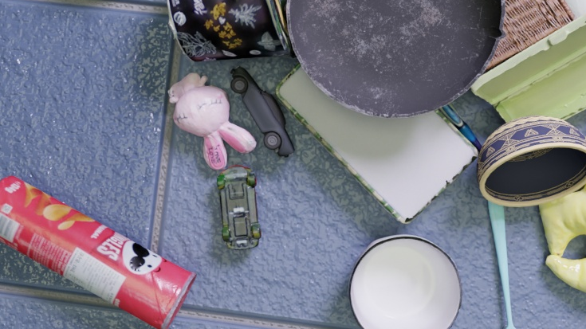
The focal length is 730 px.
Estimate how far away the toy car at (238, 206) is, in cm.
79.4
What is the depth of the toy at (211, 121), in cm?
79.4
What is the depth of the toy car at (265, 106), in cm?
79.0
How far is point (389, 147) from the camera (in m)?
0.76
